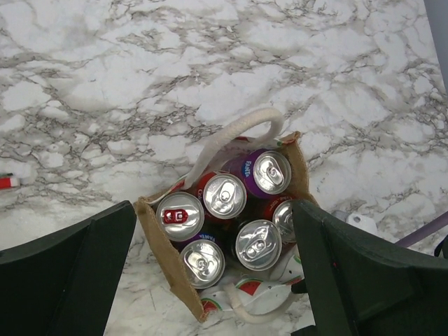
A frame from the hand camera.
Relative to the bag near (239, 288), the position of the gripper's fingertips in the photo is higher.
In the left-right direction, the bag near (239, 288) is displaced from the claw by 2.1cm to the right.
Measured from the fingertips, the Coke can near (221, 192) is 17.3cm away.
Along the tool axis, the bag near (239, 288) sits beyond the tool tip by 1.2cm.
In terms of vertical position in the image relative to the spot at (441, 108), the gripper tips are further down.
